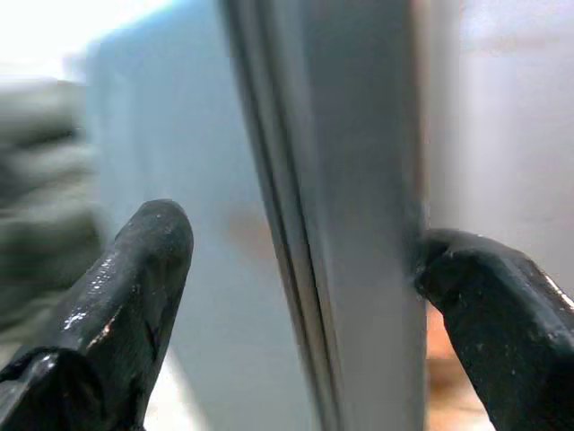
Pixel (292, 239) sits 9.0 cm from the camera.
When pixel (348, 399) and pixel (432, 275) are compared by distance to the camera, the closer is pixel (432, 275).
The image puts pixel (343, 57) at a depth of 7.5 cm.
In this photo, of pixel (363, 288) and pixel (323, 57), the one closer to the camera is pixel (323, 57).
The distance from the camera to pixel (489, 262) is 7.2 cm.
